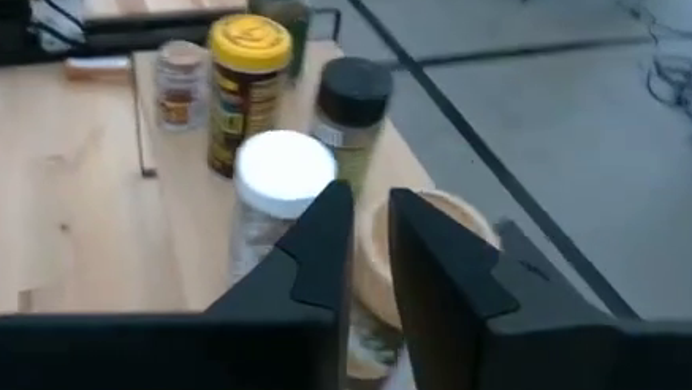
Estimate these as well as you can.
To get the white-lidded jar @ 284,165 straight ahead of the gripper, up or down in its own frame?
down

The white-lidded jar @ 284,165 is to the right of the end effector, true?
nope

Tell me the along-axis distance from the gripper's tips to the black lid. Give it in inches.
about 7.2 inches

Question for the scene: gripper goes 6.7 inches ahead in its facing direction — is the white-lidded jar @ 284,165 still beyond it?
nope

